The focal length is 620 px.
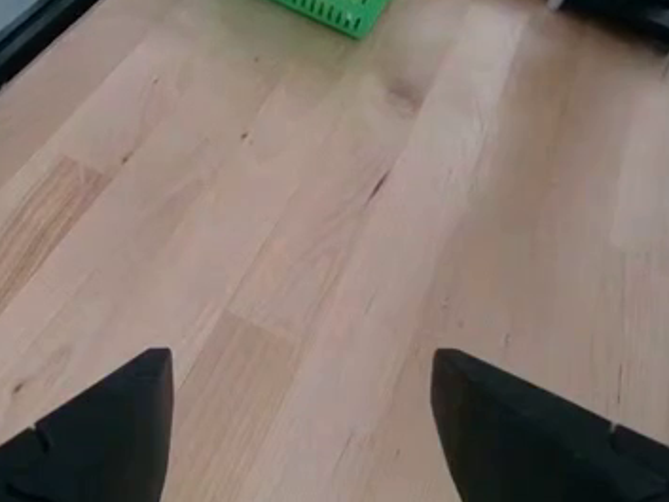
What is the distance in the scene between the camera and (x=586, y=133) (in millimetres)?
466

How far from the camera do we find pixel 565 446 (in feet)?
0.239

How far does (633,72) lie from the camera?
52.2 cm

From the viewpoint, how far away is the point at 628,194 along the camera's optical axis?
1.449ft

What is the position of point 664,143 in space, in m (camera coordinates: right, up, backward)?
(0.236, 0.078, -0.481)

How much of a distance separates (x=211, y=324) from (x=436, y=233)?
149mm

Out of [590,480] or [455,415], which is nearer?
[590,480]

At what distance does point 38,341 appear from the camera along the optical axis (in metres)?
0.276

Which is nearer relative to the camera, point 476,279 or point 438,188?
point 476,279

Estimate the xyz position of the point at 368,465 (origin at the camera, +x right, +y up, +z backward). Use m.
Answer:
(0.015, -0.100, -0.289)

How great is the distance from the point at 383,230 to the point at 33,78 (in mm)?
235

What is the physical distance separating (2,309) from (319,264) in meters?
0.166

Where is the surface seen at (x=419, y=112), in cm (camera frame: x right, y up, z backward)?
(5.6, 9.4, -43.3)

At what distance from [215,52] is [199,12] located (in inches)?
1.65

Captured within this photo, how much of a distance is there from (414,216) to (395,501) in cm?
16.7

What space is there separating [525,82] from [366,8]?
5.28 inches

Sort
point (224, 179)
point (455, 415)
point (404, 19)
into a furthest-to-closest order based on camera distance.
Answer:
point (404, 19), point (224, 179), point (455, 415)

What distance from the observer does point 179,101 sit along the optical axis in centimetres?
38.3

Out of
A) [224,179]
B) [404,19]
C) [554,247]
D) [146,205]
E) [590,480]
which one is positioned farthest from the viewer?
[404,19]

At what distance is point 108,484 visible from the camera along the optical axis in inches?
2.65

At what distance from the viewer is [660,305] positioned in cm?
39.3

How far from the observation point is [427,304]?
0.348m

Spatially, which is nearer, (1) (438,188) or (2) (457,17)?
(1) (438,188)
